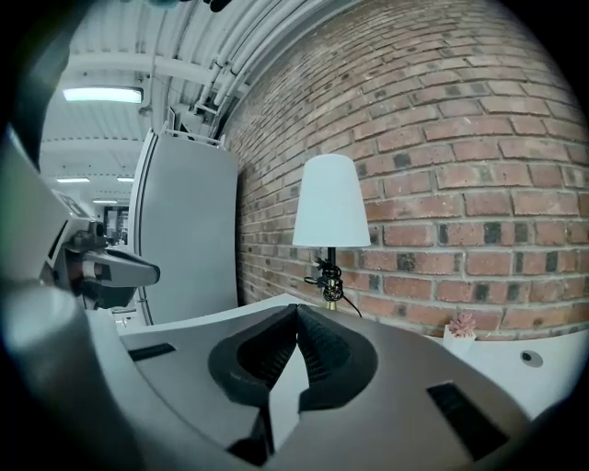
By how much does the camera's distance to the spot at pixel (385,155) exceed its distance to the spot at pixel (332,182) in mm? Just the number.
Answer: 57
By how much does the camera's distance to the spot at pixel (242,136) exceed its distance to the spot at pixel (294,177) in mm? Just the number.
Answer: 444
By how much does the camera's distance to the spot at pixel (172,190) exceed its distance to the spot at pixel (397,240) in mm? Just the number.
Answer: 253
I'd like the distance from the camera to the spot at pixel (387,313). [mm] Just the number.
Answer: 280
